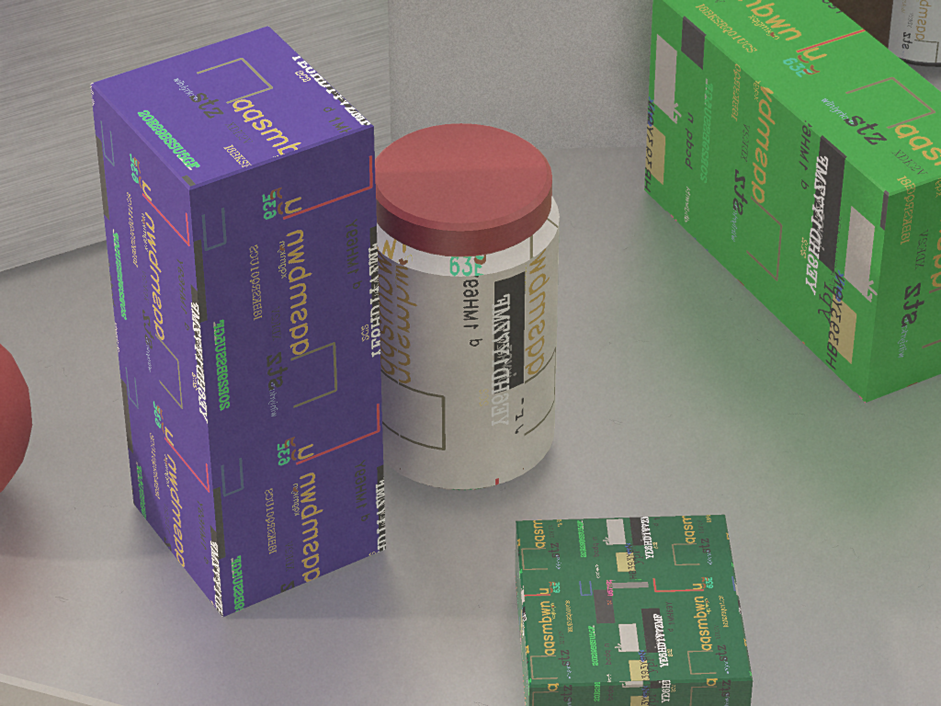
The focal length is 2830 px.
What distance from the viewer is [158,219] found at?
3.094ft

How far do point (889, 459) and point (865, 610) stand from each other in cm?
8.6

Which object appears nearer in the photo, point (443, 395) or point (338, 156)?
point (338, 156)

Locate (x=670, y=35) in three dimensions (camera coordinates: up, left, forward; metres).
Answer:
(0.131, -0.083, 1.170)

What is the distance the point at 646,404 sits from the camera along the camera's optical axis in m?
1.12

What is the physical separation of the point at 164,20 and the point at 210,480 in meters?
0.25

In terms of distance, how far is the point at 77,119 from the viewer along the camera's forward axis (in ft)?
3.81

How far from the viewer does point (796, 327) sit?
115.2 cm

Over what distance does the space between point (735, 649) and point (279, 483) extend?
0.17 meters

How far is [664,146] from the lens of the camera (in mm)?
1205

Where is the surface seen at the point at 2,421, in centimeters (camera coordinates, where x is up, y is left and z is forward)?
(-2.5, 17.2, 103.7)

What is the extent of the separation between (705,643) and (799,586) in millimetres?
77

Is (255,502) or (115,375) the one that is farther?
(115,375)

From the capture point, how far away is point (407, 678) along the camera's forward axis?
100.5 cm

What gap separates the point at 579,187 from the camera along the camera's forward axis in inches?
48.71

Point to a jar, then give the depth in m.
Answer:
(466,305), 1.019 m

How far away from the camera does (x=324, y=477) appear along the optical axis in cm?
101.7

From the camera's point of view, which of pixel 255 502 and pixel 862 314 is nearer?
pixel 255 502
